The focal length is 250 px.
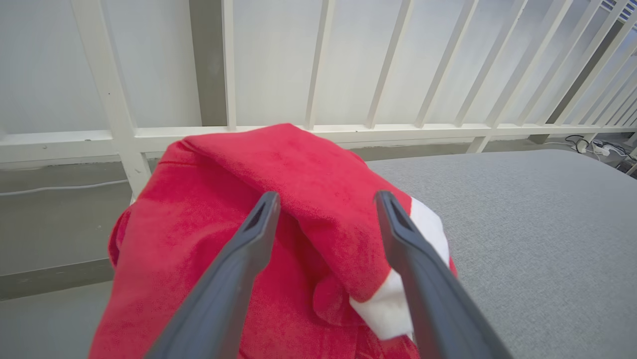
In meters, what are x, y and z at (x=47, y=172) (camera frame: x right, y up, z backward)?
(-0.630, 0.014, -0.540)

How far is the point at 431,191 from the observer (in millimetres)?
275

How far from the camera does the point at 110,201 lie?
20.42 inches

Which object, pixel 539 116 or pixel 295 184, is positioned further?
pixel 539 116

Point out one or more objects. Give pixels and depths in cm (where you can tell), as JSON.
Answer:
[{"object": "seat", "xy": [523, 224], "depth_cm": 25.3}, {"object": "clothing", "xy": [199, 239]}]

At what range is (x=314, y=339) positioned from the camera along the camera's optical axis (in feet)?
0.44

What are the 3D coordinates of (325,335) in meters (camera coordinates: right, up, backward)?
(0.005, -0.088, -0.136)

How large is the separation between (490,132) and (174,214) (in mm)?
1078

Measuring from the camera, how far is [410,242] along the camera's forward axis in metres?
0.08

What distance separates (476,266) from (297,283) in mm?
156

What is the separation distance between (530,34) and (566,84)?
391mm

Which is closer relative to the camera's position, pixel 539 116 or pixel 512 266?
pixel 512 266

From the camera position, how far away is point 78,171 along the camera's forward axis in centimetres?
56.1

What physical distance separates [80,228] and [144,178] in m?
0.15

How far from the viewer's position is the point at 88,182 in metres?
0.54

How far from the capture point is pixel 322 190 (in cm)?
16.4

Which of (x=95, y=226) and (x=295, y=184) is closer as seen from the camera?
(x=295, y=184)

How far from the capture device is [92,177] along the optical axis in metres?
0.56
